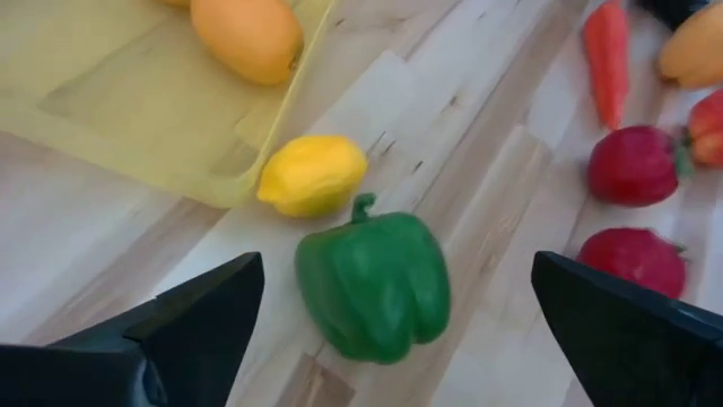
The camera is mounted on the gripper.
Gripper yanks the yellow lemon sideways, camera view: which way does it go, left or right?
Right
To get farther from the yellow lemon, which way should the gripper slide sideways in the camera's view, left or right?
Right
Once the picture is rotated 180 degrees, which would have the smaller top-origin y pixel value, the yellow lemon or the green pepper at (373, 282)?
The green pepper
